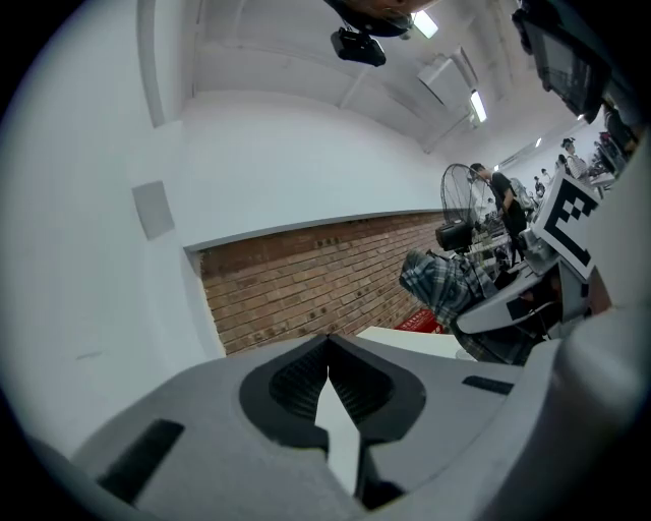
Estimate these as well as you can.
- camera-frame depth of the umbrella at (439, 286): 15.1 centimeters
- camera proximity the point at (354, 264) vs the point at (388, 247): The point at (354, 264)
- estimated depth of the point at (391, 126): 210.3 centimeters
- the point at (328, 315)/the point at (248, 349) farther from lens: The point at (328, 315)
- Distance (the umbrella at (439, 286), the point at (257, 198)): 87.6 centimeters
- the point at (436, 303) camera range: 15.3 centimeters
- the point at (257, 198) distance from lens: 76.6 centimeters
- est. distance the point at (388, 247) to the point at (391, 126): 248.1 centimeters
